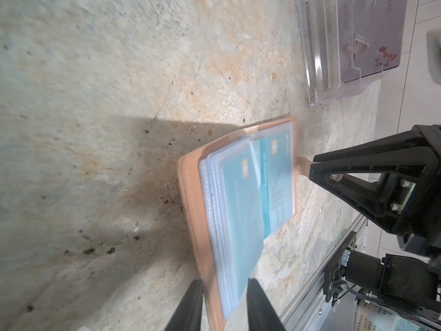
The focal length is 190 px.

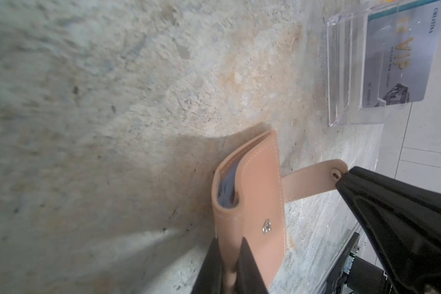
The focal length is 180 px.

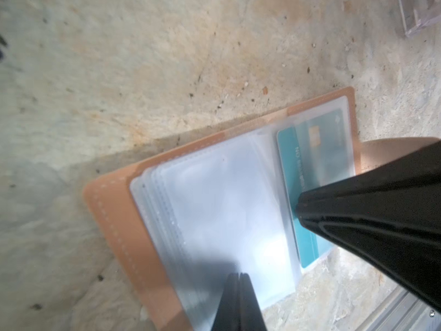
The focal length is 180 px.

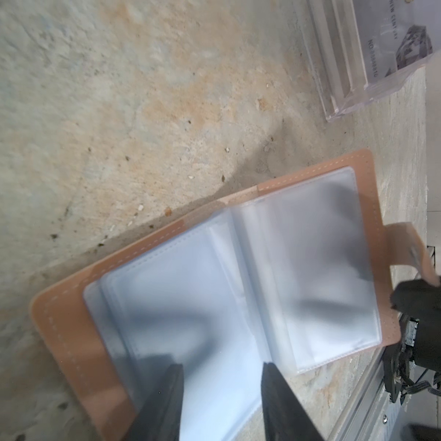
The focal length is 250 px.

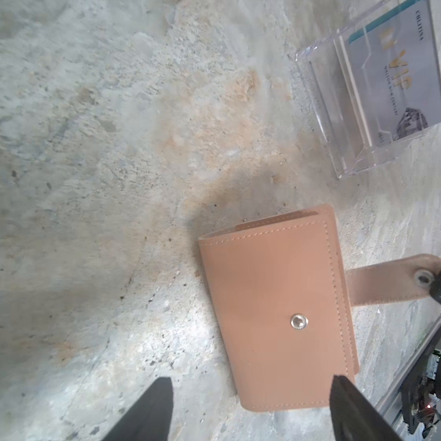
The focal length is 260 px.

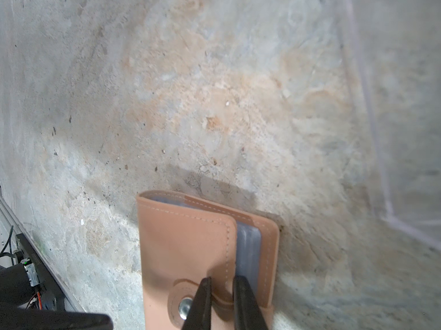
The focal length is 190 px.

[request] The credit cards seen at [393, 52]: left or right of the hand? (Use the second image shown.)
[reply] Right.
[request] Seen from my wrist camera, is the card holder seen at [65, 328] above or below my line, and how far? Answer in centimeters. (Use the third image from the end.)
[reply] 2.8 cm up.
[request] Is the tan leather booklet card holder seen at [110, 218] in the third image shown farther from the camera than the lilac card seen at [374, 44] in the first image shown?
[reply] No.
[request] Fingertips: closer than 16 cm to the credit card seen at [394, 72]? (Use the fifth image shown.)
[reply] No.
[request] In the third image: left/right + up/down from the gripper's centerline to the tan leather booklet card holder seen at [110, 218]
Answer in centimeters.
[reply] 5.0 cm to the left, then 4.0 cm up.
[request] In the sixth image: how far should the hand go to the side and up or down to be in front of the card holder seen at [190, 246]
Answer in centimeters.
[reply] 1.6 cm to the left, then 1.3 cm up.
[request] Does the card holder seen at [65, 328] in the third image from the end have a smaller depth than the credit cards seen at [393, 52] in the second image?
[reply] Yes.
